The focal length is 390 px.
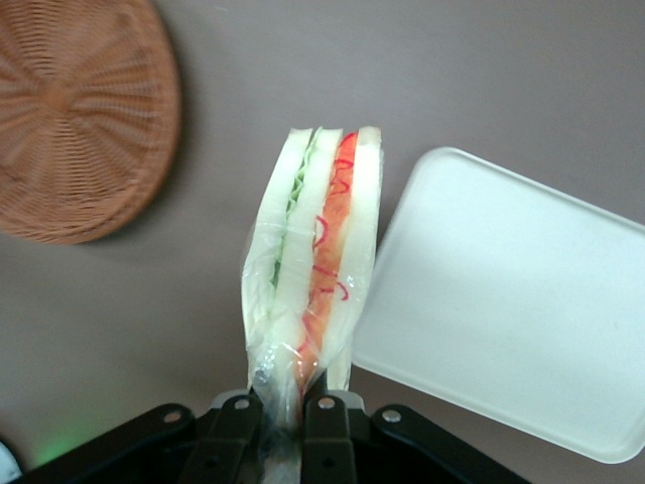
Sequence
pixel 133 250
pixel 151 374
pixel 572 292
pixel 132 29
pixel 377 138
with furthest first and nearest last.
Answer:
pixel 151 374 → pixel 133 250 → pixel 572 292 → pixel 132 29 → pixel 377 138

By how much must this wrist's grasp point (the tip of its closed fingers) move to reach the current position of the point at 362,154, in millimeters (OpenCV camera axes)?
(29, -95, 19)

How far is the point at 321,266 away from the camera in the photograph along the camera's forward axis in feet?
0.501

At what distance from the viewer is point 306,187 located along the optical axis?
174 millimetres

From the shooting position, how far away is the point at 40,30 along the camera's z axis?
1.289ft

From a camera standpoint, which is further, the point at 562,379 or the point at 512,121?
the point at 562,379

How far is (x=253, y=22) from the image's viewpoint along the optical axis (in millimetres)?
387

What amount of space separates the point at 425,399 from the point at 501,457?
0.403 feet

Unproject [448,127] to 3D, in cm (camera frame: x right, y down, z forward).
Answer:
(12.5, -12.1, 39.5)

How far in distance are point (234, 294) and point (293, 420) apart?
349 millimetres

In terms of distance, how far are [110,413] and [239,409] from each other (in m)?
0.513

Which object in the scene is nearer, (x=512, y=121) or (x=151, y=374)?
(x=512, y=121)

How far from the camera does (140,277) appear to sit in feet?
1.528

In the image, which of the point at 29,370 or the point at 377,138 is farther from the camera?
the point at 29,370

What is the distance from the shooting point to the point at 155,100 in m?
0.397

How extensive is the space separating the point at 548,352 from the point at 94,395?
0.570 metres

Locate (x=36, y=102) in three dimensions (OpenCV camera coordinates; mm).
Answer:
(-305, -153, 411)

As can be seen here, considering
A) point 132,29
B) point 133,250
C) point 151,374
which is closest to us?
point 132,29

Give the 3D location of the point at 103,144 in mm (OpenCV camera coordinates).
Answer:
(-237, -110, 415)

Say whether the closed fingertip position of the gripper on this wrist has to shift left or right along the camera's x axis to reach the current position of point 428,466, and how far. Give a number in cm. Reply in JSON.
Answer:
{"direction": "right", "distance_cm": 3.6}

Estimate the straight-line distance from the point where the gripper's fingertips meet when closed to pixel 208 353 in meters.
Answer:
0.355

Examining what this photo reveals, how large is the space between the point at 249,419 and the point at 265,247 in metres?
0.070

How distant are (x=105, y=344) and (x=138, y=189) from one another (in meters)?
0.227

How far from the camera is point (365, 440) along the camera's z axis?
107 millimetres

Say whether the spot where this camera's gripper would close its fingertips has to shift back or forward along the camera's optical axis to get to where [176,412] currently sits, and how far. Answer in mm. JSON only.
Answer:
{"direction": "back", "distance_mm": 53}

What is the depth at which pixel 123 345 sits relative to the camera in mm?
491

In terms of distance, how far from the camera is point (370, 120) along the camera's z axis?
0.401 meters
